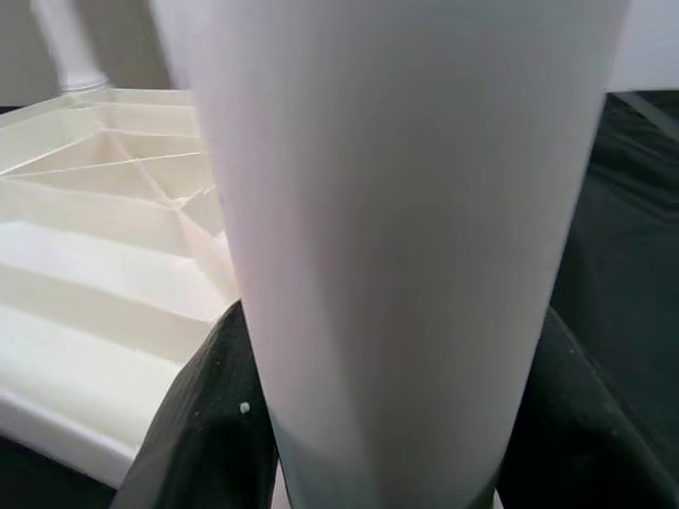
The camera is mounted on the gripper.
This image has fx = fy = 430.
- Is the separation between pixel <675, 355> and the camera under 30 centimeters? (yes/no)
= Yes.
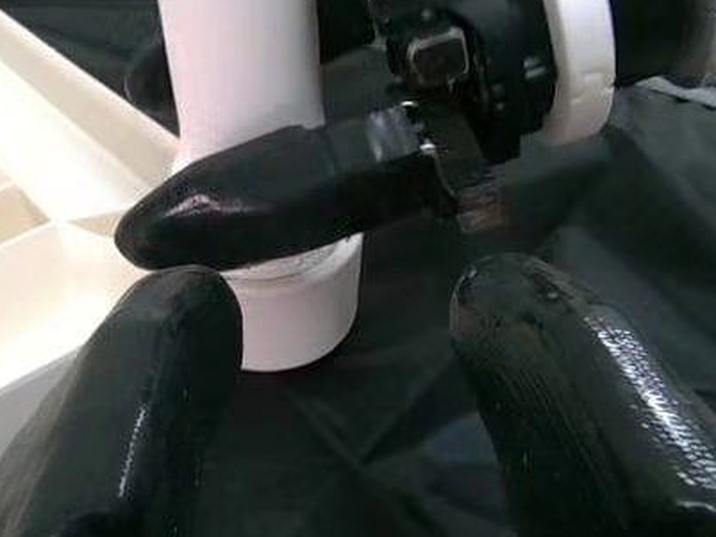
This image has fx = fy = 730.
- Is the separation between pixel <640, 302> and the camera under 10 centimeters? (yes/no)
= No.
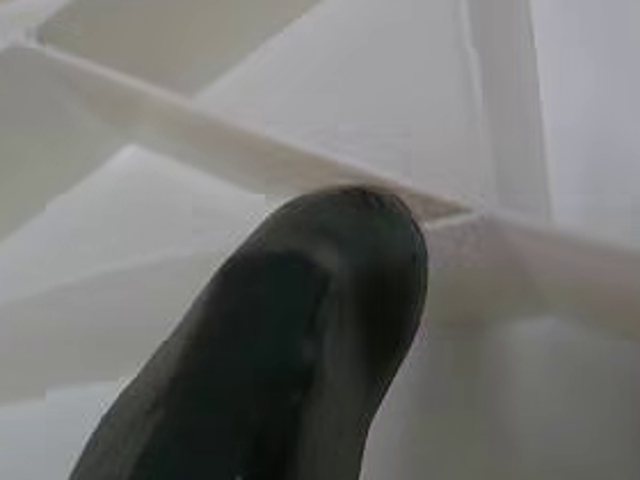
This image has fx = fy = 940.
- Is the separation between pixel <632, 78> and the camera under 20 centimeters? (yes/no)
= Yes.
